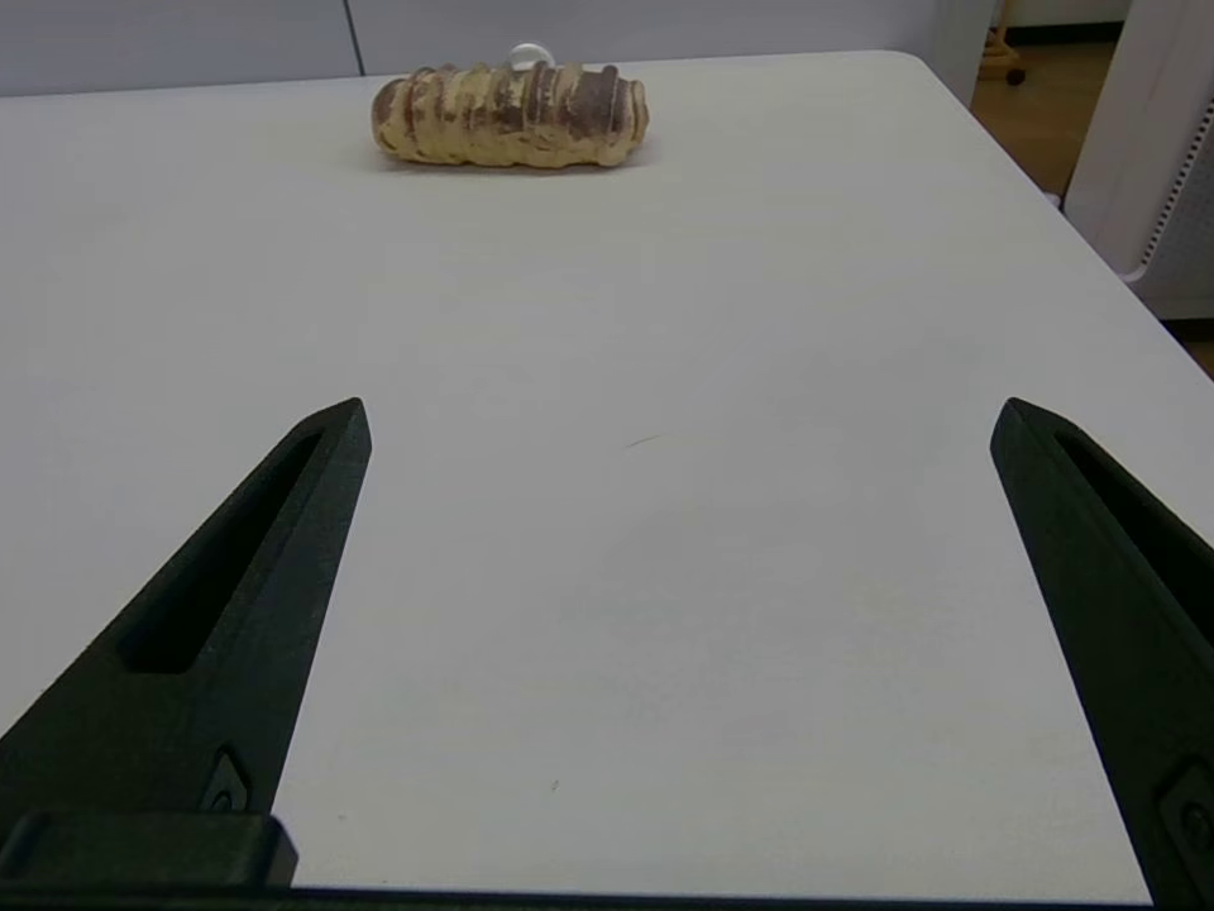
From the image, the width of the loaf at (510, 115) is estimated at 0.054 meters.
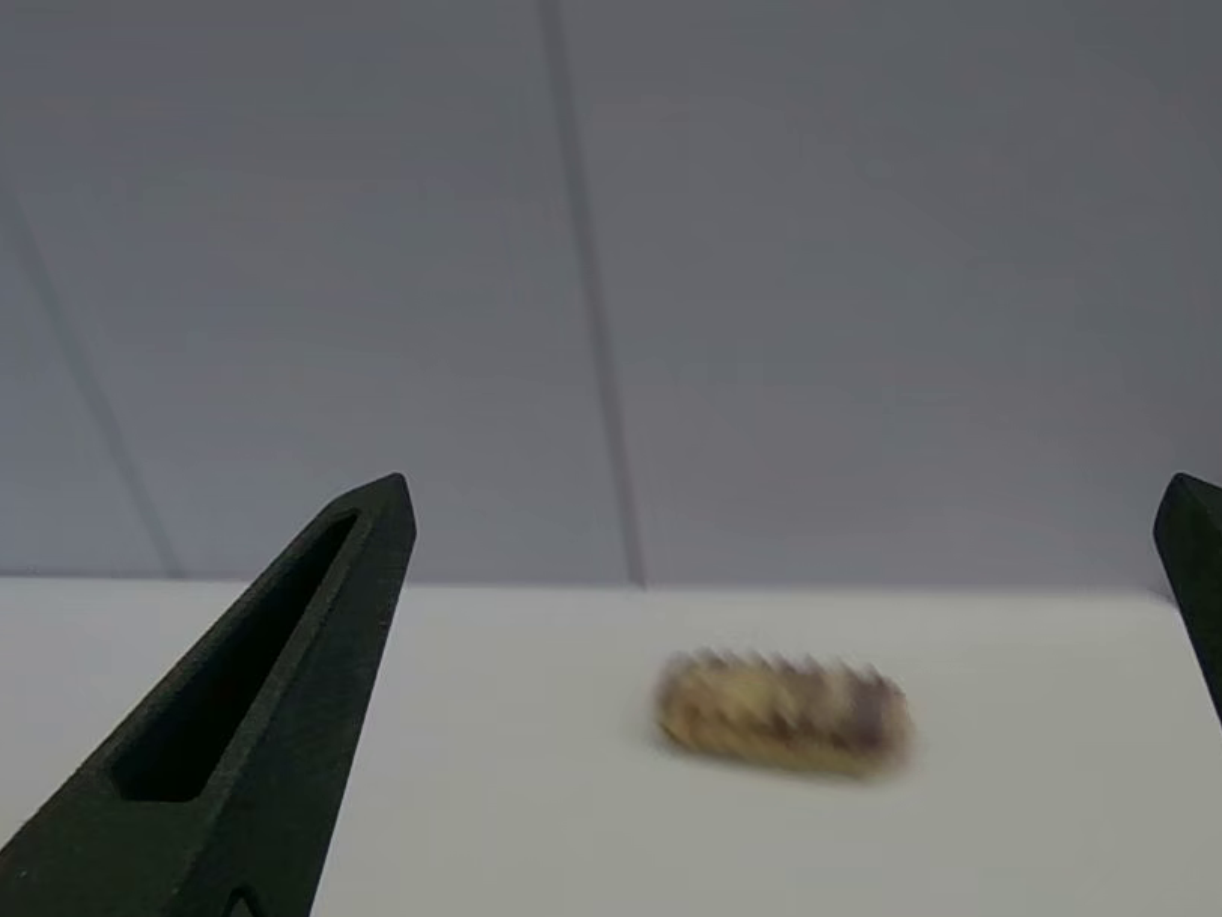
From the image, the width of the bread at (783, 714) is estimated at 0.064 meters.
